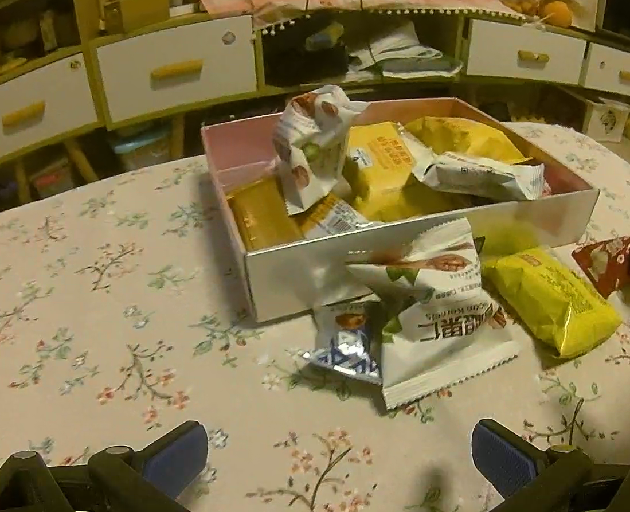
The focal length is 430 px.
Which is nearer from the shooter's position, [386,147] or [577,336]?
[577,336]

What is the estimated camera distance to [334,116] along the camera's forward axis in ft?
0.821

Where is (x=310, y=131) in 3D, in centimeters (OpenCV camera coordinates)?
(-0.3, -7.8, 26.0)

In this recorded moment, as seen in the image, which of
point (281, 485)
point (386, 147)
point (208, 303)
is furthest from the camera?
point (386, 147)

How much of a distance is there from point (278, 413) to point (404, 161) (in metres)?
0.181

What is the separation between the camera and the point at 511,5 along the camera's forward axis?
1145 millimetres

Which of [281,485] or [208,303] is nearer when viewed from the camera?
[281,485]

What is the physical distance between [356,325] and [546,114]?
155.8cm

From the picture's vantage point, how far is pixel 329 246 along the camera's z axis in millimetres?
212

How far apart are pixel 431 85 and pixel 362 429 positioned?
1141mm

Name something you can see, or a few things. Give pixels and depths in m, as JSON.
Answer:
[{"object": "crumpled red packet", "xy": [621, 262], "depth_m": 0.228}, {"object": "yellow packet", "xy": [555, 299], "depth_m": 0.200}, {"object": "small blue-white packet", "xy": [345, 350], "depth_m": 0.194}, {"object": "floral tablecloth", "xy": [82, 327], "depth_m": 0.240}, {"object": "white walnut packet", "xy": [431, 321], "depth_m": 0.185}]

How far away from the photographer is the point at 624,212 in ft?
1.061

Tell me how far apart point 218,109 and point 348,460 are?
1010 millimetres

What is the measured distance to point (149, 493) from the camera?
0.235 ft

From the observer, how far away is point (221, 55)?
913mm

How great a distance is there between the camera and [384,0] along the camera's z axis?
3.049 feet

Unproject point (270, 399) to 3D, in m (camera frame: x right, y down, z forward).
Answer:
(-0.022, 0.068, 0.196)

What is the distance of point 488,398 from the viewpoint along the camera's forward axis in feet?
0.602
